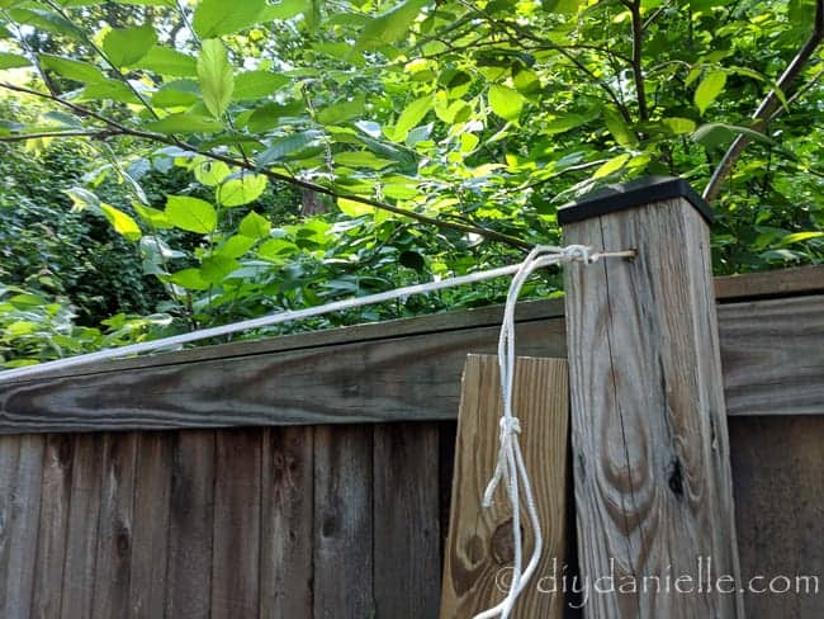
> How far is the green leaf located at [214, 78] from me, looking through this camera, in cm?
Roughly 93.6 cm from the viewpoint.
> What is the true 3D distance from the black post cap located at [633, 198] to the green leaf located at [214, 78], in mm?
roughly 424 mm
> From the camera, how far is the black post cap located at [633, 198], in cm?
It's roughly 72.7 cm from the lens.
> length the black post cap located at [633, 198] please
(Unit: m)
Around 0.100 m long.
